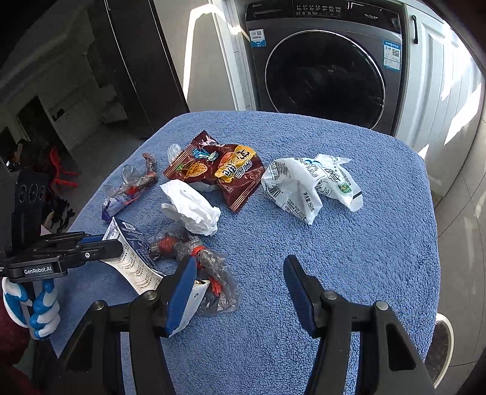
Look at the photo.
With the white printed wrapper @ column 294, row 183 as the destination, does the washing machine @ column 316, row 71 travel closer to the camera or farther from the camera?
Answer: closer
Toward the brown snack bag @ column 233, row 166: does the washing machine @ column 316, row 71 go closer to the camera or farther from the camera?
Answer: closer
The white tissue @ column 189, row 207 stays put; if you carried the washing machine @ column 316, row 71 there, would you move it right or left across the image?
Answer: left
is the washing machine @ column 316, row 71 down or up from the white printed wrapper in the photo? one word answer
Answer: up
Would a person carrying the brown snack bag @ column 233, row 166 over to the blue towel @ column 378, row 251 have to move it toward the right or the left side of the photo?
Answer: right
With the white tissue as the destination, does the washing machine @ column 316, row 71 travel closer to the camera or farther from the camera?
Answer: closer
